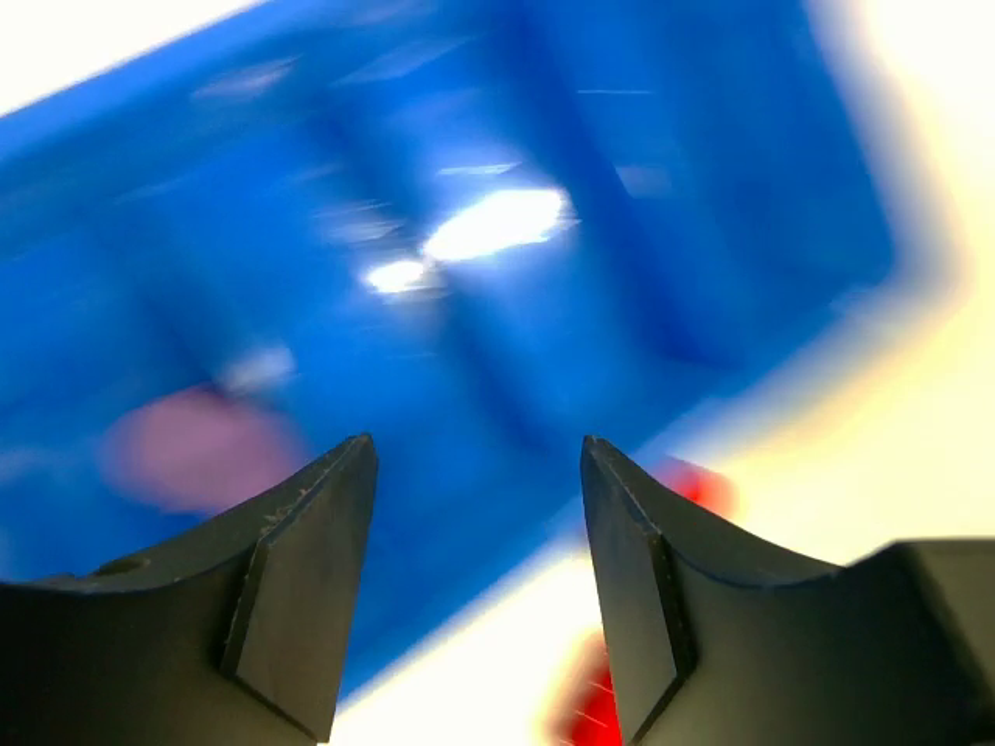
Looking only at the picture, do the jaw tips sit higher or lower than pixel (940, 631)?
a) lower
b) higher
b
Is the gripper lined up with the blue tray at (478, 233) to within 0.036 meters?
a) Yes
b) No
b
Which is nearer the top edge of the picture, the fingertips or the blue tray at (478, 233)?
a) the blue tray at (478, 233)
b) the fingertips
a
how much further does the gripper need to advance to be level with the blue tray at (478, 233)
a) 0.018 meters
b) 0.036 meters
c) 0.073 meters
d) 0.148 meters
d
